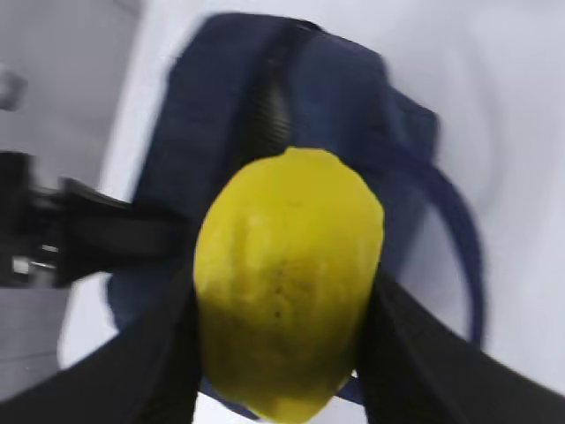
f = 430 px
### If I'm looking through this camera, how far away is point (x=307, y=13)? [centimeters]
42.3 cm

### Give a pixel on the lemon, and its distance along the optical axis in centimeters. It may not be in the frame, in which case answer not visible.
(x=288, y=283), 8.9 cm

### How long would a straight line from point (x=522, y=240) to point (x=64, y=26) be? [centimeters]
82.5 cm

